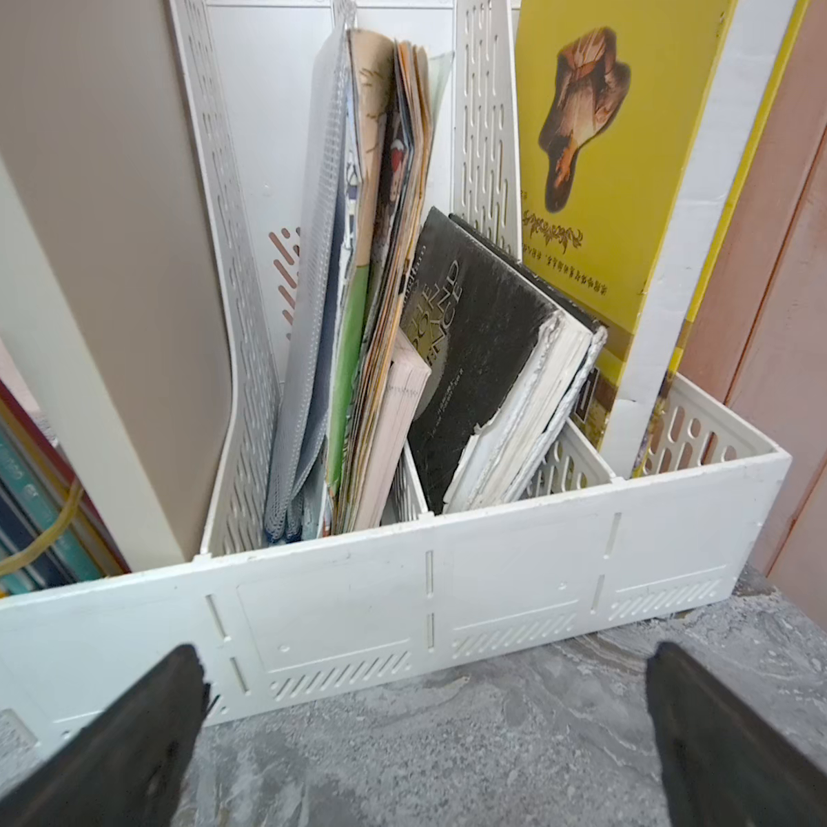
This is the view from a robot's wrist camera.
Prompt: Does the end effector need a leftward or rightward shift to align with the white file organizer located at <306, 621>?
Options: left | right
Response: left

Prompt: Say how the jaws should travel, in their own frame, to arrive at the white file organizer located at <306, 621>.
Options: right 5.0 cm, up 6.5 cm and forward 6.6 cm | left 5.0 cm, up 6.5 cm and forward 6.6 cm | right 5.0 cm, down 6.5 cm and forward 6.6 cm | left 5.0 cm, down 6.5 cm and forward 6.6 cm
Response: left 5.0 cm, down 6.5 cm and forward 6.6 cm

